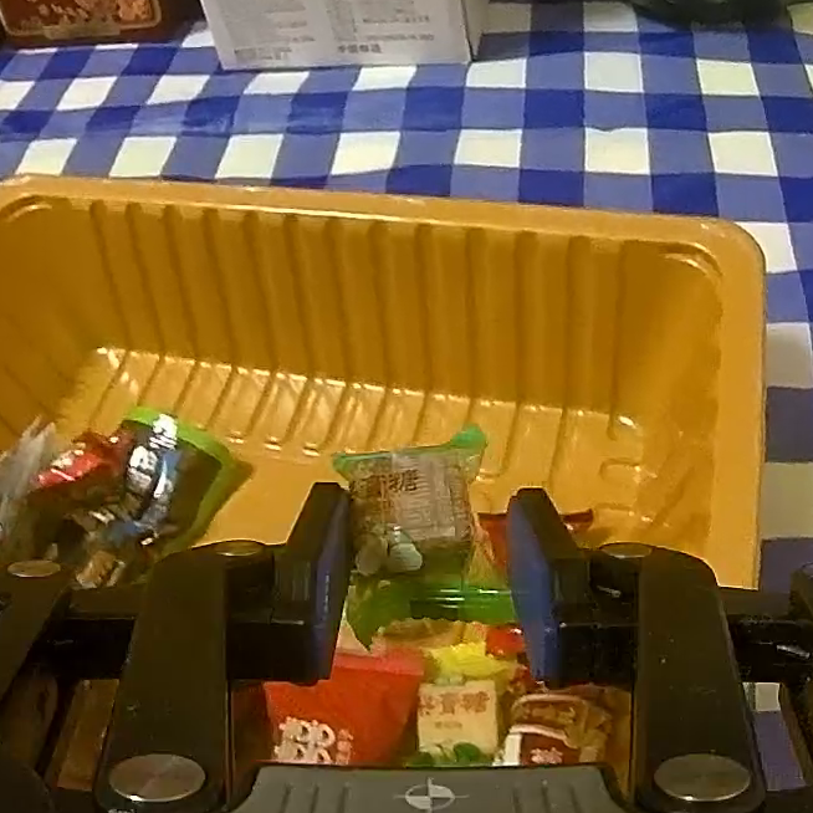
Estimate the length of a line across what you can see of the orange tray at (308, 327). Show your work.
Real span ≈ 9.8 cm
Edges: (306, 493), (331, 193)
Span in the image = √((331 - 306)² + (493 - 193)²) = 301 px
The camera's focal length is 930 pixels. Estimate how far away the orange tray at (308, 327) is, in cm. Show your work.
Distance from the camera = focal length × real span / span in the image = 930 × 9.8 / 301 = 30.3 cm
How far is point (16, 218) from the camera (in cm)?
32.1
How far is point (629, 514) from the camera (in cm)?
27.4
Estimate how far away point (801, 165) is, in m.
0.372
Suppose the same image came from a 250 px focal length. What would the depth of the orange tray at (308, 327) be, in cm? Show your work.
Distance from the camera = focal length × real span / span in the image = 250 × 9.8 / 301 = 8.1 cm
